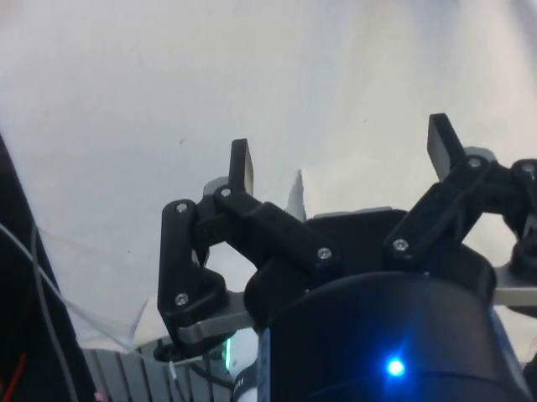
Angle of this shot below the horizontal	50 degrees
